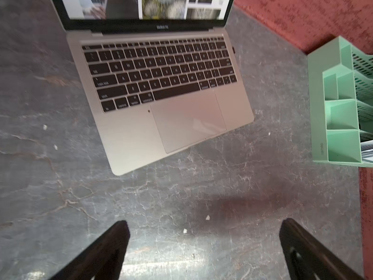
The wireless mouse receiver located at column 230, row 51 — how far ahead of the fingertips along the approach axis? Approx. 35.2 cm.
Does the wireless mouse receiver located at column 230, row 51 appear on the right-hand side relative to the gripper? Yes
